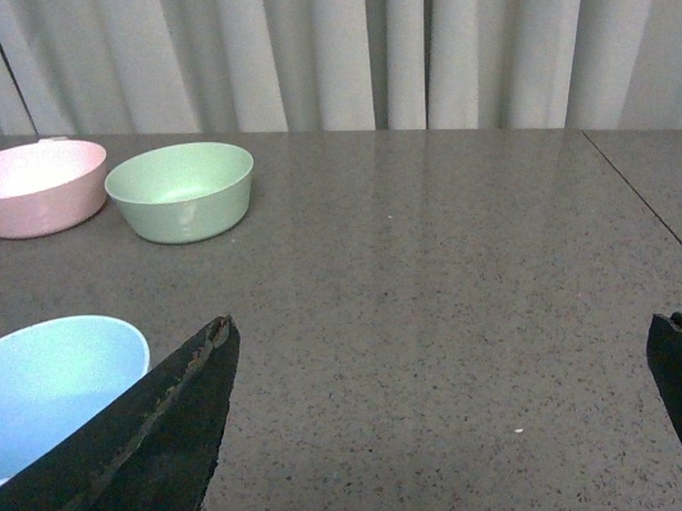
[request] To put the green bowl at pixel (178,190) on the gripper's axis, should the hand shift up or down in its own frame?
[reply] Down
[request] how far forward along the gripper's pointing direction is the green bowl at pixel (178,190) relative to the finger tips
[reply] Around 34.4 centimeters
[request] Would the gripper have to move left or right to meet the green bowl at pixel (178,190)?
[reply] Left
